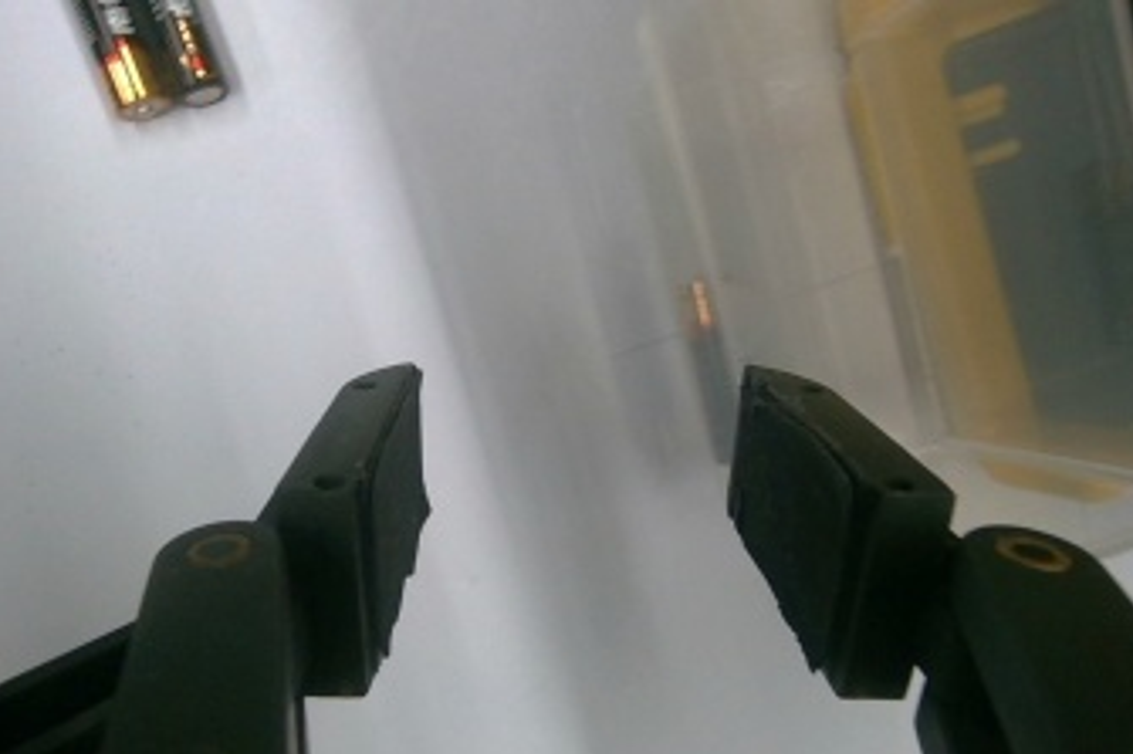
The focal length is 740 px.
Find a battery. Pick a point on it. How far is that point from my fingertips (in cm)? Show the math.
Where the fingertips would meet: pixel (577, 448), depth ≈ 11.2 cm
Battery: pixel (133, 82), depth ≈ 18.7 cm
Forward = object depth - fingertip depth = 18.7 - 11.2 = 7.5 cm
Right of the fingertips ≈ -10.8 cm
Down from the fingertips ≈ -8.9 cm
Distance = √(forward² + right² + down²) = √(7.5² + (-10.8)² + (-8.9)²) = 15.9 cm
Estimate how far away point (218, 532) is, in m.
0.072
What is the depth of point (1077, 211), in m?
0.176
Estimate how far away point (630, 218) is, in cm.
22.0
